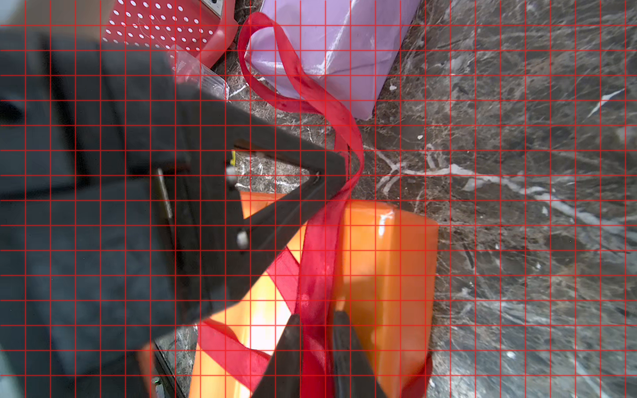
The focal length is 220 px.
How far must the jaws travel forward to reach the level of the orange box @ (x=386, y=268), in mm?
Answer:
6 millimeters
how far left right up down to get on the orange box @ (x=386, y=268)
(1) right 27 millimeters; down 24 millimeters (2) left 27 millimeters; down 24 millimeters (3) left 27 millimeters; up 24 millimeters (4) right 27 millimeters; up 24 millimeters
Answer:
4
